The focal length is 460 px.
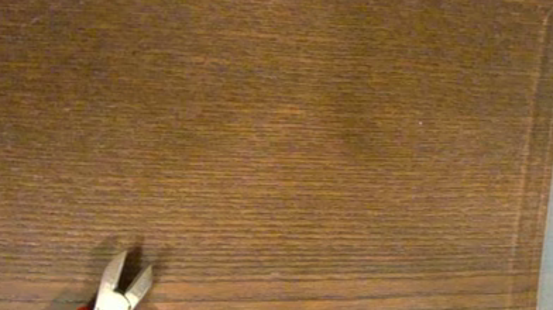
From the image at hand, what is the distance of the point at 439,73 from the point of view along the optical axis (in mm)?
184

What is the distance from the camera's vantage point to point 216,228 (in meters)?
0.18

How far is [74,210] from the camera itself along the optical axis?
18.4 cm

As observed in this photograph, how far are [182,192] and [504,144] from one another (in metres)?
0.13

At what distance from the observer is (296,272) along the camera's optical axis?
7.00 inches

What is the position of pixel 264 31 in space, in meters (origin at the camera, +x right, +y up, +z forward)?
(-0.004, 0.049, 0.188)

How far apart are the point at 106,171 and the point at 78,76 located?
38mm

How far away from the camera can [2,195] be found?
0.18m

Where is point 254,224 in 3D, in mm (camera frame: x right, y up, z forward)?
(-8, -28, 180)

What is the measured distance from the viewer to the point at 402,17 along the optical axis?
0.612ft

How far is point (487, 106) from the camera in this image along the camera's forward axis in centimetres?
18.1

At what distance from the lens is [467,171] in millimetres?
179

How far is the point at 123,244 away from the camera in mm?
182

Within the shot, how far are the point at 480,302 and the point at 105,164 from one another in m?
0.16

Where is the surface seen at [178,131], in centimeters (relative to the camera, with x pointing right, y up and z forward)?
(-3.8, 0.9, 18.5)

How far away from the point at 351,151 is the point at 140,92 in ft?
0.28

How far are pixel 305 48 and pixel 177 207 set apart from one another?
8.1cm

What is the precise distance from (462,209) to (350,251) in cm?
4.8
